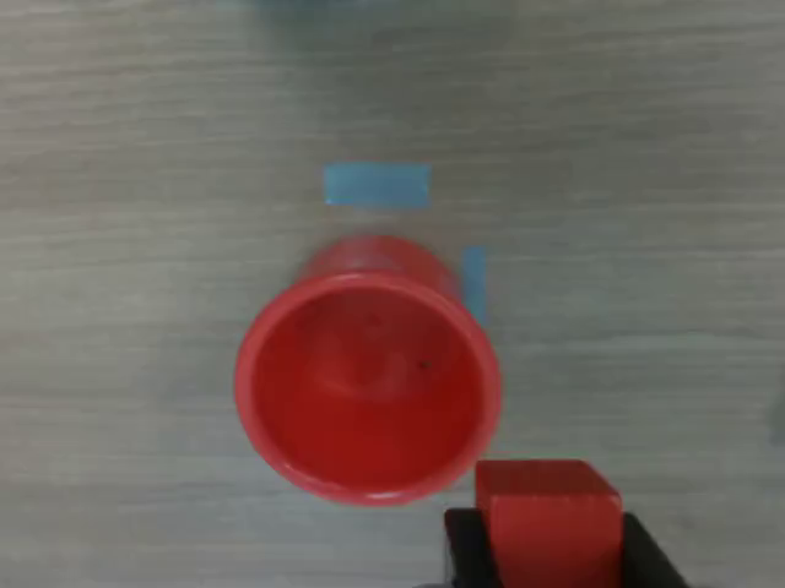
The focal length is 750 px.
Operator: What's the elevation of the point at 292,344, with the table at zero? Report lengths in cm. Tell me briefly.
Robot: Its height is 2.4 centimetres.
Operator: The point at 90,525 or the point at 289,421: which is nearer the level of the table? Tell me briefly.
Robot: The point at 90,525 is lower.
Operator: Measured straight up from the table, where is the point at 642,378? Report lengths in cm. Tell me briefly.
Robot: Its height is 0.0 centimetres.
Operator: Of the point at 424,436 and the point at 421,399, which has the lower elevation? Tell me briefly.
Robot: The point at 421,399 is lower.
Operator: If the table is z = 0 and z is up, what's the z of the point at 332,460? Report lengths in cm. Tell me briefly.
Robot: It's 6.1 centimetres up.
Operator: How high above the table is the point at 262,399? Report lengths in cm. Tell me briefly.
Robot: Its height is 6.7 centimetres.
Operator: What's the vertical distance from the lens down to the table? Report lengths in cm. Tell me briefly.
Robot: It's 31.0 centimetres up.
